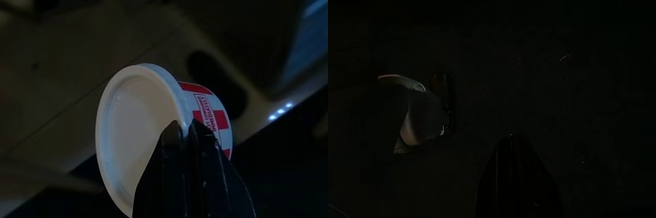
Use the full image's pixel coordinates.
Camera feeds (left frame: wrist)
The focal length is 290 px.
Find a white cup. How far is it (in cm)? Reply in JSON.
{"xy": [151, 125], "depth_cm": 14.2}
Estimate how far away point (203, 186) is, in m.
0.072
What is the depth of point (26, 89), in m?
0.856
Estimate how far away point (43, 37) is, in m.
0.894
